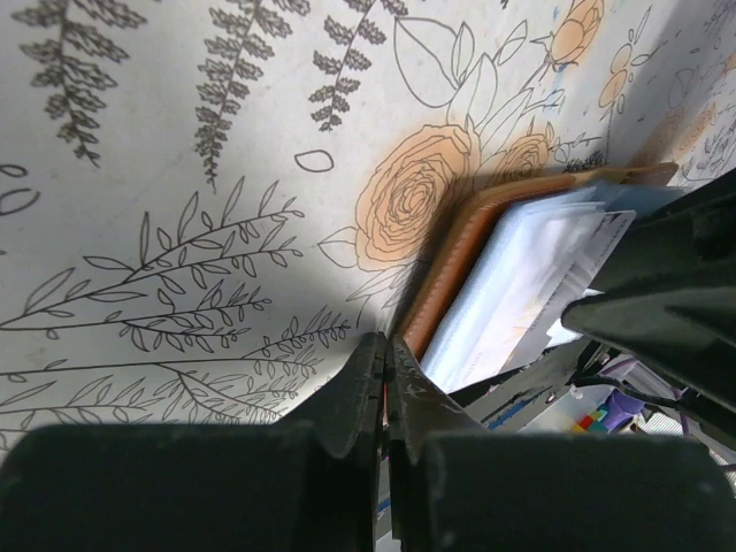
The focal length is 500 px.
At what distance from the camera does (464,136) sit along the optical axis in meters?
0.116

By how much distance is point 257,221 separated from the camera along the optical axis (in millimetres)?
92

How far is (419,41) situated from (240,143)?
38 millimetres

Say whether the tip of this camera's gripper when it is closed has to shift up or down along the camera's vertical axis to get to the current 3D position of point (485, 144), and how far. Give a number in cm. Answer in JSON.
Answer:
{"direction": "up", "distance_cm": 5.4}

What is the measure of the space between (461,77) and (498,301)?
0.279 feet

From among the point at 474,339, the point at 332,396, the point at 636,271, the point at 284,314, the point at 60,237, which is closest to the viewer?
the point at 60,237

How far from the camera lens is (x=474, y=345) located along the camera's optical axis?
0.178 meters

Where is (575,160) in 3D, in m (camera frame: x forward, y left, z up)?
(0.164, -0.070, 0.039)

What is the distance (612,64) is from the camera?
0.140 m

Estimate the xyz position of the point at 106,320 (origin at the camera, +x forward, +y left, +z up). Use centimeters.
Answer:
(8.5, 4.4, -0.8)

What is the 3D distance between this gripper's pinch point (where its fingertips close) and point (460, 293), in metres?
0.028

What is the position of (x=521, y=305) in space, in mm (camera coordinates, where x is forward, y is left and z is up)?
(182, -57, -11)

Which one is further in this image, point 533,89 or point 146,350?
point 533,89

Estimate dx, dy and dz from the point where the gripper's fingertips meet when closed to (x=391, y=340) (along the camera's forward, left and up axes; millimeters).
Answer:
(0, -3, 1)

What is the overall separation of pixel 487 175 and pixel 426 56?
0.155 ft

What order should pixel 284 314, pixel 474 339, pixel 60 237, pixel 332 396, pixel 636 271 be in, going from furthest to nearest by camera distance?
1. pixel 636 271
2. pixel 474 339
3. pixel 284 314
4. pixel 332 396
5. pixel 60 237

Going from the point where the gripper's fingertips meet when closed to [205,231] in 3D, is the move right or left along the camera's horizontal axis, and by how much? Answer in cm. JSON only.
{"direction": "left", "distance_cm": 3.3}

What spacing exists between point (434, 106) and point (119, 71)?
6.1 cm

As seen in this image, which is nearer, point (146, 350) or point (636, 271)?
point (146, 350)

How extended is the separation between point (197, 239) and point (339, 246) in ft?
0.114

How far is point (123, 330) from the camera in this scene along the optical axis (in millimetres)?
89

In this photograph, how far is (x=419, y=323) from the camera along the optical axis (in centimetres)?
14.9

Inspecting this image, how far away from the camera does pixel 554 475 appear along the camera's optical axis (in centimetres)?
3.1

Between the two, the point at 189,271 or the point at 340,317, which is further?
the point at 340,317

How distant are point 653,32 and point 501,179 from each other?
6.6 centimetres

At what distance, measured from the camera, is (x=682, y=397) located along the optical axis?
1.283ft

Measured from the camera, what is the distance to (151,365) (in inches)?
3.86
